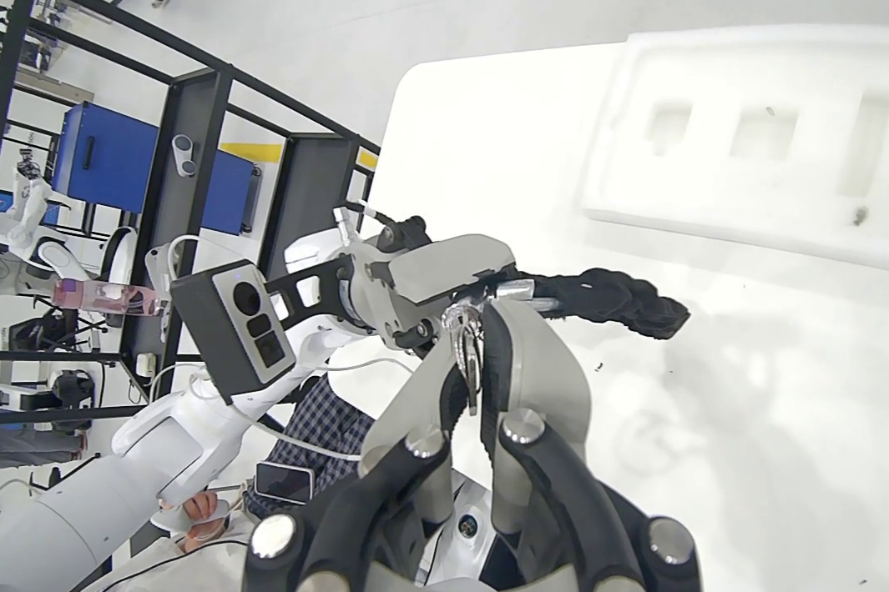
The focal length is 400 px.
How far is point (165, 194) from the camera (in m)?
0.964
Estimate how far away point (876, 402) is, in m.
0.328
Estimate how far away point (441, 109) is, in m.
0.622
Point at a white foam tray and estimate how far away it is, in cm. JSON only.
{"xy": [792, 40], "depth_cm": 34.7}
